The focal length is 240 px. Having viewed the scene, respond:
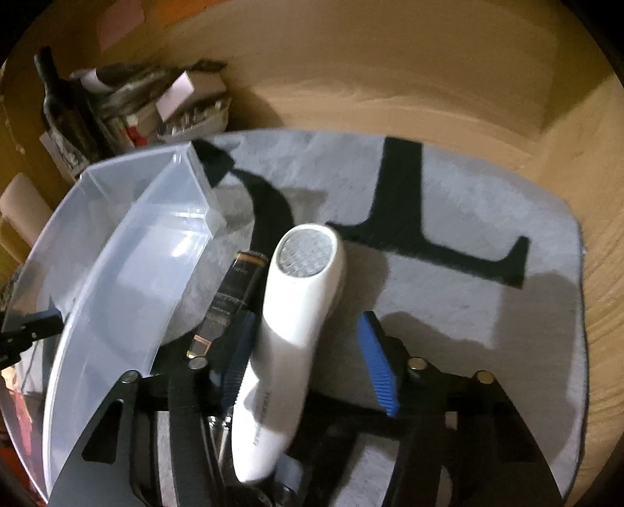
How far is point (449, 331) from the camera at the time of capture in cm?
12.0

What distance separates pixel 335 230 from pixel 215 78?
0.278 metres

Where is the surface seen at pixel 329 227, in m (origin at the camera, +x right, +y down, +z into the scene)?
(0.017, -0.023, 0.174)

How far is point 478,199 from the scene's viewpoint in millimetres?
167

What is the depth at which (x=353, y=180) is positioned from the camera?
0.198m

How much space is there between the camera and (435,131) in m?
0.241

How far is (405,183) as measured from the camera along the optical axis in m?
0.189

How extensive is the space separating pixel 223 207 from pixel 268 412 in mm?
167

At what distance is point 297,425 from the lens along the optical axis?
0.303ft

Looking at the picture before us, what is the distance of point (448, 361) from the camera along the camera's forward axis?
0.111 metres

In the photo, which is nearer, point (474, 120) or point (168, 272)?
point (168, 272)

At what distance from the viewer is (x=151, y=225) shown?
0.645ft

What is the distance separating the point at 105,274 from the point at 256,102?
11.83 inches

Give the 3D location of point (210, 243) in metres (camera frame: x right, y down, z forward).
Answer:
(-0.075, -0.012, 0.178)

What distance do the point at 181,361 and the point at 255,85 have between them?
32.9cm

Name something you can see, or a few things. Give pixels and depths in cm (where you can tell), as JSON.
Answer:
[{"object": "white lint shaver", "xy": [296, 312], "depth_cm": 11.0}, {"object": "dark slim tube", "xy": [230, 296], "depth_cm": 14.1}, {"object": "mat", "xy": [448, 296], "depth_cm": 13.3}, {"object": "bin", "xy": [129, 249]}]

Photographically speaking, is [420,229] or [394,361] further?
[420,229]

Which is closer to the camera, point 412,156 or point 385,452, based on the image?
point 385,452
